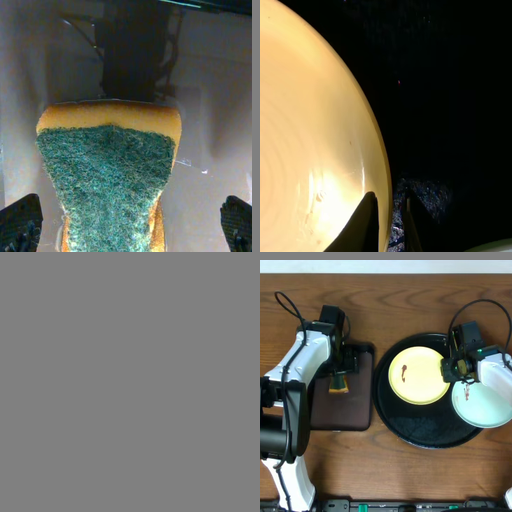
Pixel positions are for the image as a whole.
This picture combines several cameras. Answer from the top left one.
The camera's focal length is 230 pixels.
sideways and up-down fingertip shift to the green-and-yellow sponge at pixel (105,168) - Left by 0.8 cm and up by 2.3 cm
